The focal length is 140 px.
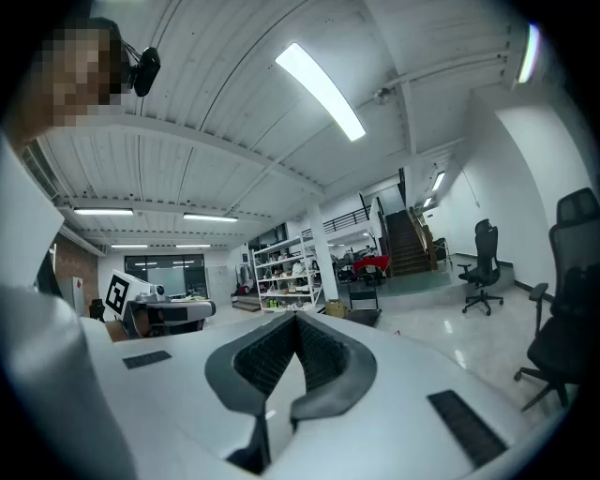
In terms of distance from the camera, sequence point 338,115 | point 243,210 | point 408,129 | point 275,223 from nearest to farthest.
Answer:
point 338,115, point 408,129, point 243,210, point 275,223

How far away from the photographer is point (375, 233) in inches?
168.20

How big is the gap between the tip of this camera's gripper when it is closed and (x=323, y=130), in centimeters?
220.4

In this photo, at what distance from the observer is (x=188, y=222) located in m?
3.38

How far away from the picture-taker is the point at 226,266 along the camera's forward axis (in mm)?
6183

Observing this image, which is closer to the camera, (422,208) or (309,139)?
(309,139)

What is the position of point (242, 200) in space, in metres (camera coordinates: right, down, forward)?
(-1.245, -0.977, 3.012)

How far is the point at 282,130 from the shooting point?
1.52 meters

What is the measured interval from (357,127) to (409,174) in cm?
270.7

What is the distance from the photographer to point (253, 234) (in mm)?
5152

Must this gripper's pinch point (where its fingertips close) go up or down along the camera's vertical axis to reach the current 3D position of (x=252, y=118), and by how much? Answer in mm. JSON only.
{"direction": "up", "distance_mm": 1466}

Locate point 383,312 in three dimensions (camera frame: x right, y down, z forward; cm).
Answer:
(165.1, 132.5, 231.0)

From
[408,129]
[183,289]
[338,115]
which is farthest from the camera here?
[183,289]

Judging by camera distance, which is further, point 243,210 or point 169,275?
point 169,275

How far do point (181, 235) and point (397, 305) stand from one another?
6144mm

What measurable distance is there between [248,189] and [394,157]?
9.485 feet

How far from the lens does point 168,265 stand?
184.32 inches

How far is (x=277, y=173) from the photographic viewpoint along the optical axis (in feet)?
6.95

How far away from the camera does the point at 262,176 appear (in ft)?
7.48

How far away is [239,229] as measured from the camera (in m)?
4.86

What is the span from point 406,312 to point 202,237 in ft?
20.08

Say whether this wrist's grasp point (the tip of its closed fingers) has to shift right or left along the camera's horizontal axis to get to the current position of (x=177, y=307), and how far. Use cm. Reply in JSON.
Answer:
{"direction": "left", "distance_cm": 16.2}

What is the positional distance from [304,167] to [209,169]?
1578 mm

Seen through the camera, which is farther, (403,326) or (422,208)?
(422,208)

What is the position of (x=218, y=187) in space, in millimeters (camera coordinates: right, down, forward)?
(-1479, -1045, 2376)

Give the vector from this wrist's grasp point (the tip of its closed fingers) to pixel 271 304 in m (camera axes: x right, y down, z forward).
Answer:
(-0.732, 1.674, 3.703)

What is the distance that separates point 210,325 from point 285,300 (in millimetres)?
2305
